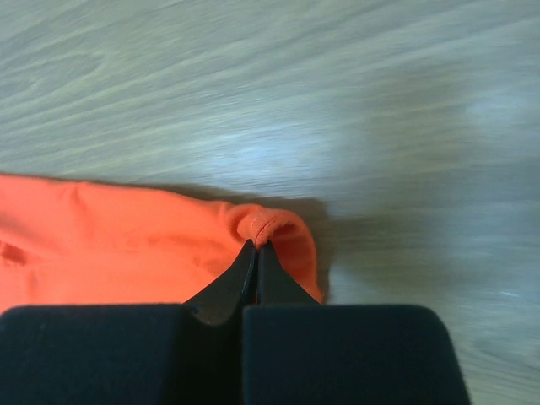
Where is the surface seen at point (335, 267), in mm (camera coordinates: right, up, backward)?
(31, -30, -161)

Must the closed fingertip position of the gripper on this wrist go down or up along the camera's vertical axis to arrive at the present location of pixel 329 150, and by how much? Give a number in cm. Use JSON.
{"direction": "up", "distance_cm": 4.4}

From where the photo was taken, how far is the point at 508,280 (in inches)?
5.17

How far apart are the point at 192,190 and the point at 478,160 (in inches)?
5.41

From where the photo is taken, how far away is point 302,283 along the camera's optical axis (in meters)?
0.156

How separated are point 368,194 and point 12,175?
10.26 inches

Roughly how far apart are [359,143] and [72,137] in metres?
0.186

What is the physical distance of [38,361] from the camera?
0.031 m

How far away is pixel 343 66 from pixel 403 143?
0.135 ft

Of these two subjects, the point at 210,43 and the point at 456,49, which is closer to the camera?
the point at 456,49

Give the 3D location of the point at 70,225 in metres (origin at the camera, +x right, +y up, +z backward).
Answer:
(-0.132, -0.014, -0.217)

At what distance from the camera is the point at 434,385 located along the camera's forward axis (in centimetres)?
2.9

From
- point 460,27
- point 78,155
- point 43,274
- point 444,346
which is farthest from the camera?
point 43,274

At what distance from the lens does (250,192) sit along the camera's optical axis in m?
0.171

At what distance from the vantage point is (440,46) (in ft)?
0.410

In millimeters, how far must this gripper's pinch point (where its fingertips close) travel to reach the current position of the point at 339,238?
38

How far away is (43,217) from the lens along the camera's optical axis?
0.229 m

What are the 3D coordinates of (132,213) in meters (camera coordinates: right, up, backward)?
(-0.082, -0.005, -0.194)

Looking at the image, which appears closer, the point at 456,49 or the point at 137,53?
the point at 456,49

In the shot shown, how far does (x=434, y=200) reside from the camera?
0.137 meters

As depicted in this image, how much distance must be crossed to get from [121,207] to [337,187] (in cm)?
12.8

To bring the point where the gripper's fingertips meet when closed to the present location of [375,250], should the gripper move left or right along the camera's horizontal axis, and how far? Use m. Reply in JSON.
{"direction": "right", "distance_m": 0.052}

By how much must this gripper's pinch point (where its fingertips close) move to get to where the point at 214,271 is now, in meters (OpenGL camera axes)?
(-0.025, -0.016, -0.027)

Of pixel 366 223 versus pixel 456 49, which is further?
pixel 366 223

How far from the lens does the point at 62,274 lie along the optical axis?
0.235 m

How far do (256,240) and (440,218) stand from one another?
0.252ft

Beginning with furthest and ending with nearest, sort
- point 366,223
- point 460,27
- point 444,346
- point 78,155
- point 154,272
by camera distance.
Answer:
1. point 78,155
2. point 154,272
3. point 366,223
4. point 460,27
5. point 444,346
